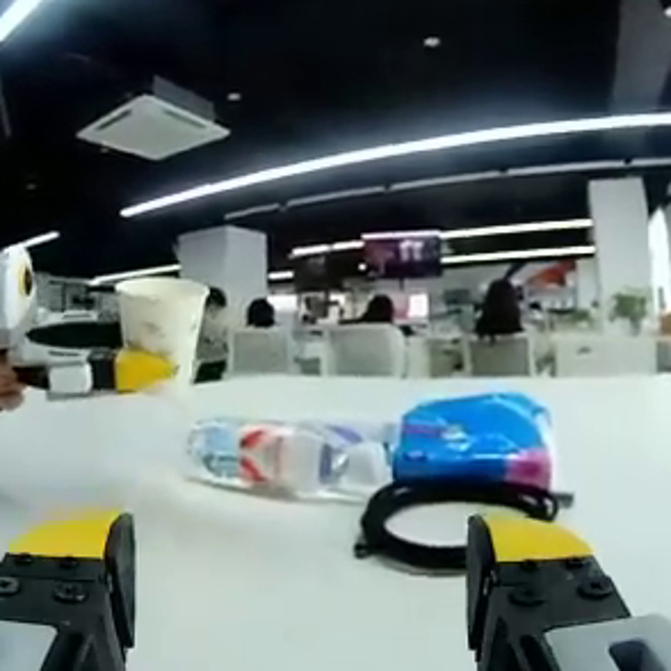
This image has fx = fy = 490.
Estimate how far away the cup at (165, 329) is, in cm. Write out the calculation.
Real size ≈ 6.2 cm
Edge pixels: (120, 322), (197, 334)
Apparent size = √((197 − 120)² + (334 − 322)²) = 78 px
Distance from the camera = focal length × real size ÷ apparent size = 490 × 6.2 ÷ 78 = 38.9 cm
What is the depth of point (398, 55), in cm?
320.6
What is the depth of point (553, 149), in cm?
440.4
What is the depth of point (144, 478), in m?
0.43
